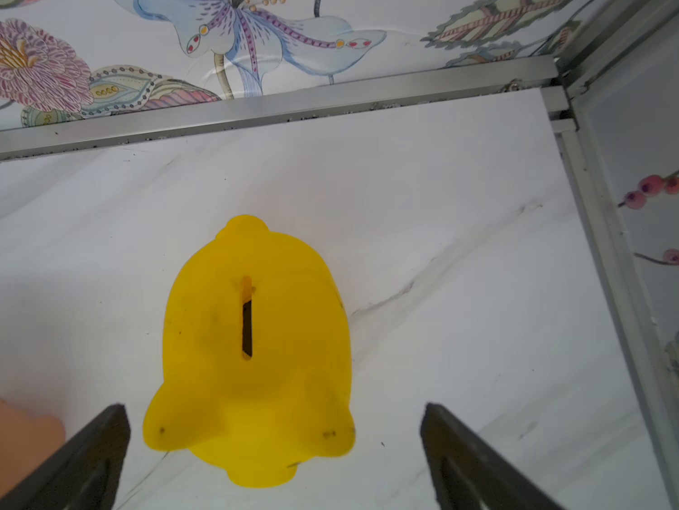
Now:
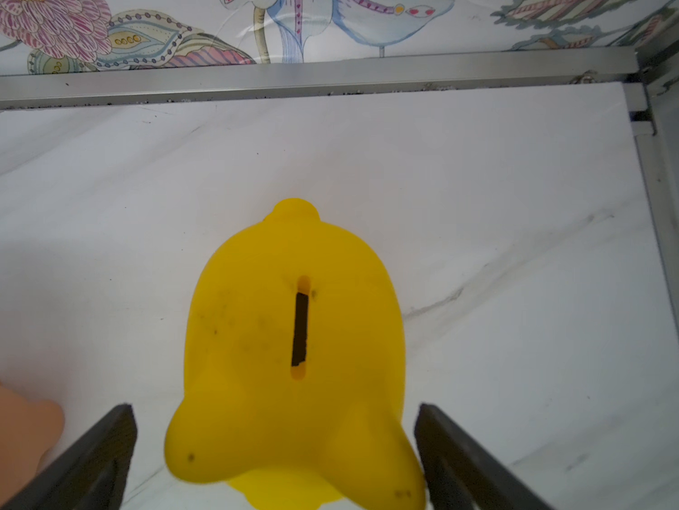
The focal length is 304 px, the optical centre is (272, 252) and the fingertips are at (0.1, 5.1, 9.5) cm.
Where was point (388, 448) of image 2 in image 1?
[321, 402]
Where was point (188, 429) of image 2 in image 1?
[160, 409]
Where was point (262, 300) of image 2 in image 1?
[214, 300]
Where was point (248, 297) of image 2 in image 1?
[200, 298]
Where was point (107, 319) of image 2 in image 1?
[99, 337]
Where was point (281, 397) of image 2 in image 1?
[234, 375]
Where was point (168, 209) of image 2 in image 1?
[148, 234]
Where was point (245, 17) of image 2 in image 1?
[207, 63]
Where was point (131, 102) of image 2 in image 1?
[113, 144]
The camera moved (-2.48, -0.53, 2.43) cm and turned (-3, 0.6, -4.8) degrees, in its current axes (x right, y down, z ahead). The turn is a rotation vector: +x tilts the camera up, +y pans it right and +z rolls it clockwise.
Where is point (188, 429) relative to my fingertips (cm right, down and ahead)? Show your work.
In image 1: (160, 409)
Lens distortion: small
Without the rotation = (160, 409) rotated by (3, -0.6, 4.8) degrees = (147, 380)
Shift in y = 380 − 429 = -49 px
Pixels from centre = 380 − 252 = 128 px
Depth = (focal length × move down − pixels from centre × move ahead) / shift = (304 × (-0.53) − 128 × 2.43) / (-49) = (-161.12 − 311.04) / (-49) = -472.16 / (-49) = 9.6 cm
Right of the camera ≈ -2.6 cm
Down from the camera ≈ 5.2 cm
Offset = (right, down, depth) − fingertips = (-2.6, 5.2, 9.6) − (0.1, 5.1, 9.5) = (-2.7, 0.1, 0.1) cm
Between the fingers? maybe
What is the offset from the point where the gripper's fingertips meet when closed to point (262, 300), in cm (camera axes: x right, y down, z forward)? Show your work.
In image 1: (214, 300)
Lens distortion: small
Without the rotation = (214, 300) rotated by (3, -0.6, 4.8) degrees = (208, 279)
Shift in x = 208 − 262 = -54 px
Pixels from centre = 208 − 272 = -64 px
Depth = (focal length × move right − pixels from centre × move ahead) / shift = (304 × (-2.48) − (-64) × 2.43) / (-54) = (-753.92 − (-155.52)) / (-54) = -598.4 / (-54) = 11.1 cm
Right of the camera ≈ -0.4 cm
Down from the camera ≈ 1.6 cm
Offset = (right, down, depth) − fingertips = (-0.4, 1.6, 11.1) − (0.1, 5.1, 9.5) = (-0.5, -3.5, 1.6) cm
Between the fingers? no
